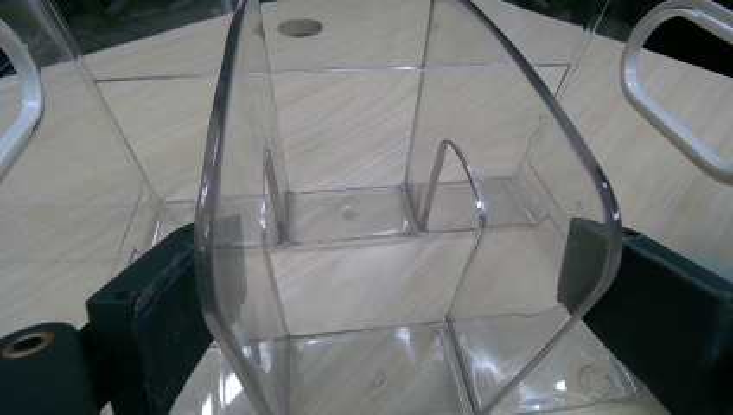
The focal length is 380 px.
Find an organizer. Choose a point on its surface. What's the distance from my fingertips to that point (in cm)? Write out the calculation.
Where the fingertips would meet: at (398, 232), depth ≈ 11.4 cm
Organizer: at (403, 270), depth ≈ 21.0 cm
Forward = object depth - fingertip depth = 21.0 - 11.4 = 9.6 cm
Right of the fingertips ≈ 1.1 cm
Down from the fingertips ≈ 2.8 cm
Straight-line distance = √(forward² + right² + down²) = √(9.6² + 1.1² + 2.8²) = 10.1 cm
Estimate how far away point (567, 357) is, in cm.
17.9
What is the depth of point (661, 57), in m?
0.39
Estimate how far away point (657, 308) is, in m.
0.06
